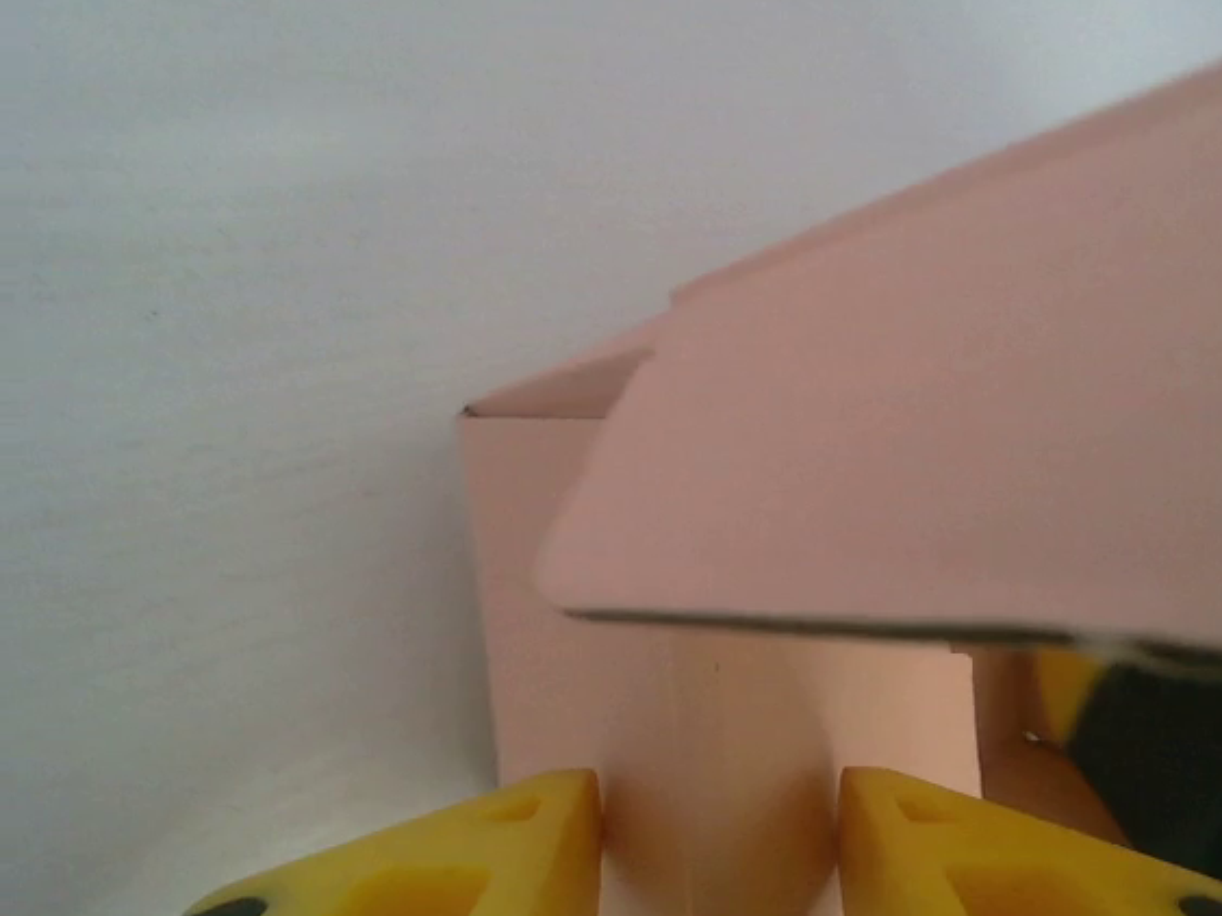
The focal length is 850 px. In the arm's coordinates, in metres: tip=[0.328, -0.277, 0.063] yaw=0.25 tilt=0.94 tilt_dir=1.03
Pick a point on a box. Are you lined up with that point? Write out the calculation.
Box: at (717, 715)
Spot straight below the gripper: (705, 812)
Gap right in the picture ≈ -0.005 m
Gap up in the picture ≈ 0.010 m
Picture right, in the arm's axes = (cos(yaw), sin(yaw)) = (cos(0.25), sin(0.25)) = (0.969, 0.247)
Picture up, in the arm's axes = (-sin(yaw), cos(yaw)) = (-0.247, 0.969)
Move = gap right × picture right + gap up × picture up = -0.005 × (0.969, 0.247) + 0.010 × (-0.247, 0.969) = (-0.007, 0.008) m
Goal = tip + move = (0.328, -0.277) + (-0.007, 0.008) = (0.321, -0.269) m
Distance to move = √((-0.007)² + 0.008²) = 0.011 m
Lined up (within 0.02 m)? 0.011 < 0.02, so yes
